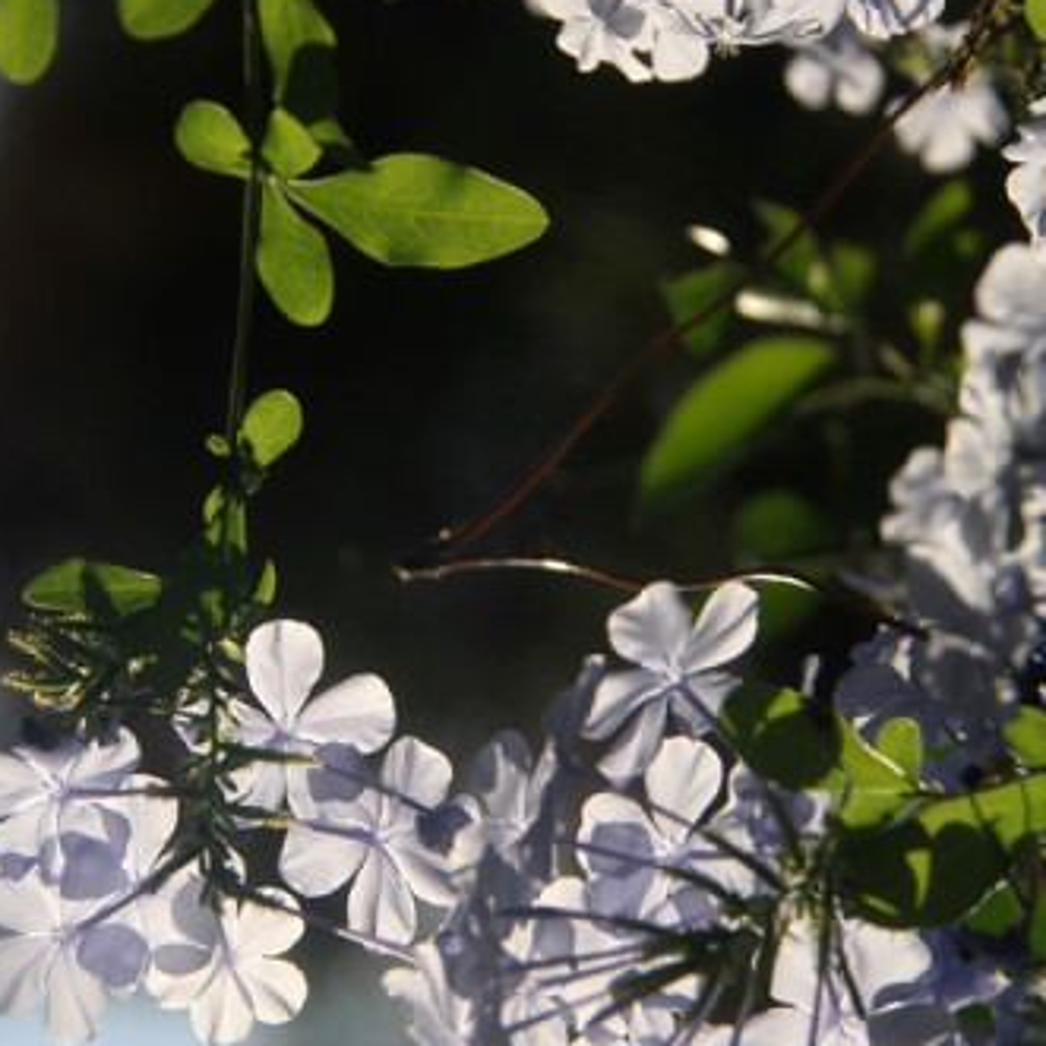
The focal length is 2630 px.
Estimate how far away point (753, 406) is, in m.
0.26
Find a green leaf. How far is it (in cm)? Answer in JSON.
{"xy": [425, 213], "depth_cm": 32.2}
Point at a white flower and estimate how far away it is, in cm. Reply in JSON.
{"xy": [374, 835], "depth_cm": 34.5}
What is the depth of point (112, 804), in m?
0.35
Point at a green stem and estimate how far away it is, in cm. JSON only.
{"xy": [251, 191], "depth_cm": 33.5}
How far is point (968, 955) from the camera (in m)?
0.32
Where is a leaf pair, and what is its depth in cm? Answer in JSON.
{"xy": [355, 206], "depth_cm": 32.6}
